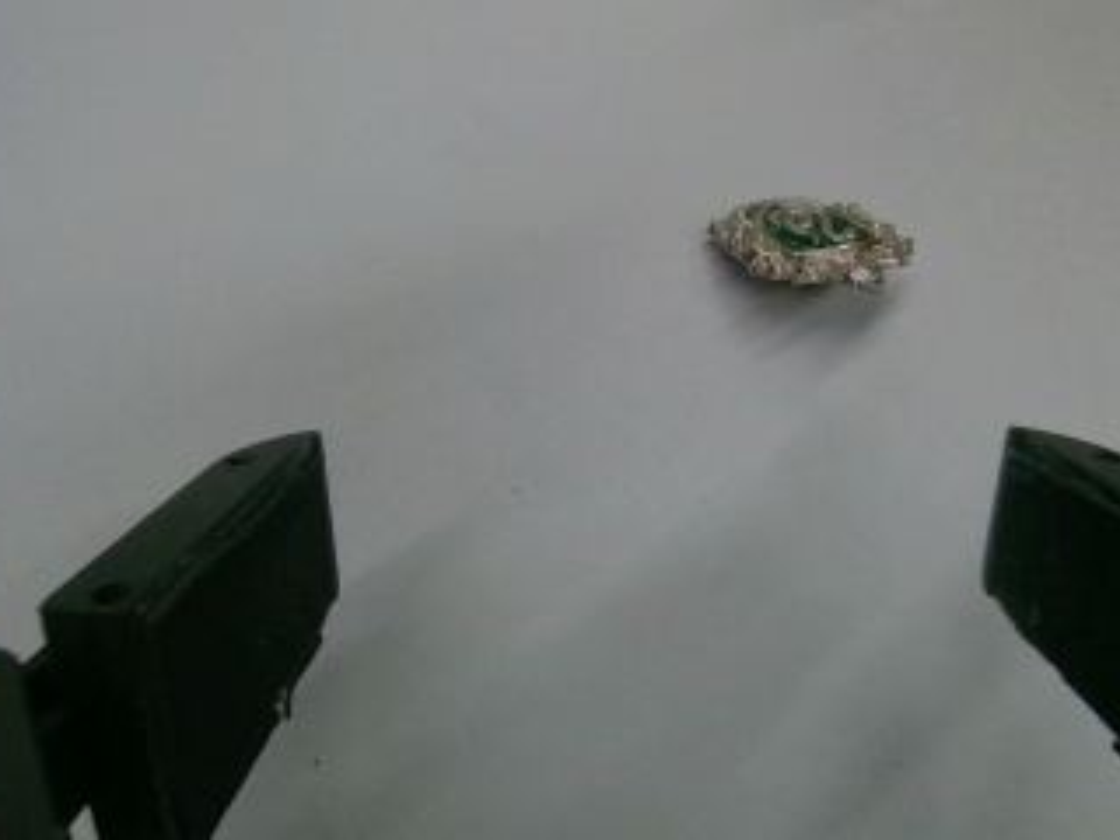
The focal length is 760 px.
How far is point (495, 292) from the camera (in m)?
0.15
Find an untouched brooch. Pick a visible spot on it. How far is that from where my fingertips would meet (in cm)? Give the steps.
Where the fingertips would meet: pixel (650, 463), depth ≈ 11.2 cm
Untouched brooch: pixel (806, 243), depth ≈ 14.3 cm
Ahead = object depth - fingertip depth = 14.3 - 11.2 = 3.1 cm
Right of the fingertips ≈ 3.2 cm
Down from the fingertips ≈ -4.0 cm
Straight-line distance = √(ahead² + right² + down²) = √(3.1² + 3.2² + (-4.0)²) = 6.0 cm
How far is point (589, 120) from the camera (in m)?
0.17
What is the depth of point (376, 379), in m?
0.13
